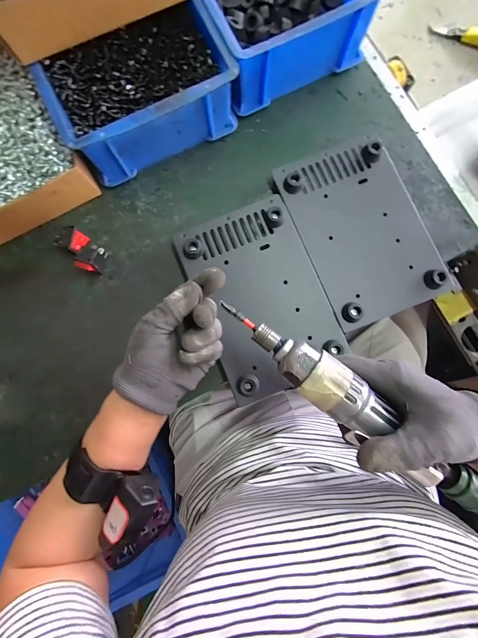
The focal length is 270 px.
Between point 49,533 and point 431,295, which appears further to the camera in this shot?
point 431,295

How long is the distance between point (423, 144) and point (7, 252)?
0.59m

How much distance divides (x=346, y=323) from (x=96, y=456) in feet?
0.97

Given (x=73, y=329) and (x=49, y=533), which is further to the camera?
(x=73, y=329)

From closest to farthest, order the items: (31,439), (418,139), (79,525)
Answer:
(79,525), (31,439), (418,139)

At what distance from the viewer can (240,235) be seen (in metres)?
0.35

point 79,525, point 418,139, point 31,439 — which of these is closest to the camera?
point 79,525

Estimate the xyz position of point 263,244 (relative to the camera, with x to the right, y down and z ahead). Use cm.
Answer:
(3.1, -9.4, 34.7)

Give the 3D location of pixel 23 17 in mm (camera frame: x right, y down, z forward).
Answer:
(-216, -303, 276)

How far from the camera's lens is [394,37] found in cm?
50.1

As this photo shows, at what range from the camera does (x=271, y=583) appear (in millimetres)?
188

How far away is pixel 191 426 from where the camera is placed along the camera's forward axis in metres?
0.46

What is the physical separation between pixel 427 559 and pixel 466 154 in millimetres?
478

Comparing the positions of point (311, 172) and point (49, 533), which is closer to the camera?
point (49, 533)

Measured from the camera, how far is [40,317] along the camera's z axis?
1.139ft

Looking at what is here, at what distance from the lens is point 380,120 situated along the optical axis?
0.39 metres

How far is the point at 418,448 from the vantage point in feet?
0.61

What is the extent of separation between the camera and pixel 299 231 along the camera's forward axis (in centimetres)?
34.8

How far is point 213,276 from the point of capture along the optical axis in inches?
9.52

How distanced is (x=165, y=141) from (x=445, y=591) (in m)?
0.49

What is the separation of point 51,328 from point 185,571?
29.9cm

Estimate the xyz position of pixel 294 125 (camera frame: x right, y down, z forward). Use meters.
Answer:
(0.076, -0.265, 0.376)

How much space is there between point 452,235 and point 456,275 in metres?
0.10
